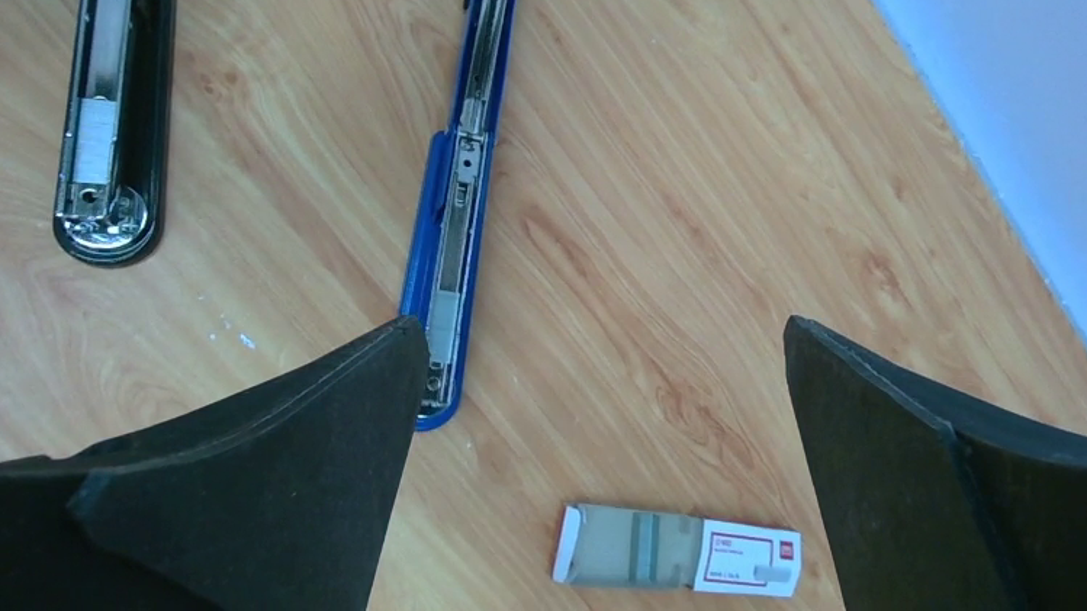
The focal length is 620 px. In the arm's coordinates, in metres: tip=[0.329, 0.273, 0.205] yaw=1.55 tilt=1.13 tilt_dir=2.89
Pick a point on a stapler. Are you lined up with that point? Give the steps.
Stapler: at (116, 121)
Going straight down, the gripper lands at: (451, 360)
Error right in the image: about -0.140 m
Error up in the image: about 0.094 m
Image right, in the arm's axes = (cos(yaw), sin(yaw)) = (cos(1.55), sin(1.55)) = (0.021, 1.000)
Image up, in the arm's axes = (-sin(yaw), cos(yaw)) = (-1.000, 0.021)
Move = error right * image right + error up * image up = -0.140 * (0.021, 1.000) + 0.094 * (-1.000, 0.021) = (-0.097, -0.138) m
Goal = tip + move = (0.329, 0.273) + (-0.097, -0.138) = (0.232, 0.135) m
Length of the move = sqrt((-0.097)^2 + (-0.138)^2) = 0.169 m
Lined up (within 0.02 m)? 0.169 >= 0.02, so no
